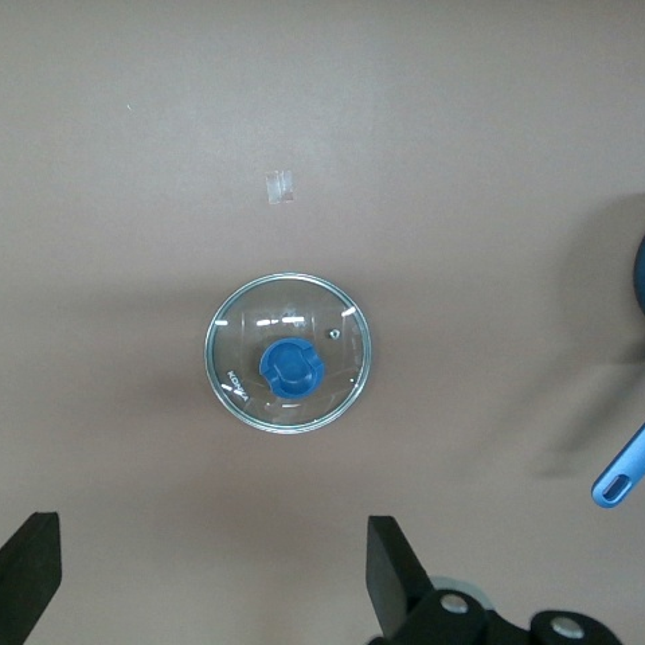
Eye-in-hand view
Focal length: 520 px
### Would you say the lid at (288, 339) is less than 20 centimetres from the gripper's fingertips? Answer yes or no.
No.

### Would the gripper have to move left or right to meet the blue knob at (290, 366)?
Right.

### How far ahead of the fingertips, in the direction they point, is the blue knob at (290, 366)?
33.0 centimetres.

